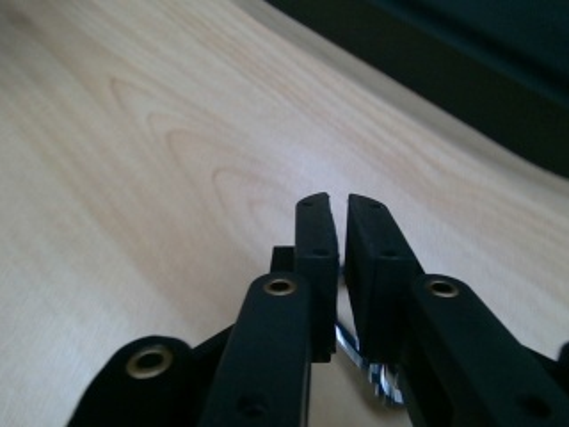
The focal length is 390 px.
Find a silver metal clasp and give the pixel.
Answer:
(365, 365)

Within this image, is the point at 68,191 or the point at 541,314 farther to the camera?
the point at 68,191

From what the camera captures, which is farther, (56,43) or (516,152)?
(56,43)

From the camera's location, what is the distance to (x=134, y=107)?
0.575ft

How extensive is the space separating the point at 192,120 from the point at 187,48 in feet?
0.158

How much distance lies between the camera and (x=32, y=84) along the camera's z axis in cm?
18.5

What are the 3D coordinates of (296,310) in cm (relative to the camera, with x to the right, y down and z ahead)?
(0.2, 1.6, 6.5)

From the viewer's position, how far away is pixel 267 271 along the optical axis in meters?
0.134

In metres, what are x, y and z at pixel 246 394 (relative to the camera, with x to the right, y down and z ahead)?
(-0.005, 0.023, 0.050)

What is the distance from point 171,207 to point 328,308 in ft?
0.295

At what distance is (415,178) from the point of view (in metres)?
0.151

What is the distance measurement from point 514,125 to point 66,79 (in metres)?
0.198

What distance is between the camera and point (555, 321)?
4.79 inches

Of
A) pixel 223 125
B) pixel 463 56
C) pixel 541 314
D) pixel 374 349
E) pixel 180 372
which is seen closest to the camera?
pixel 180 372

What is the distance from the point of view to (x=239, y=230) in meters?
0.143

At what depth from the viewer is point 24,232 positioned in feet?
0.477

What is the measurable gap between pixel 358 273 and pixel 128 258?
0.292 feet

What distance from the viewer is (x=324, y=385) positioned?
11.5cm
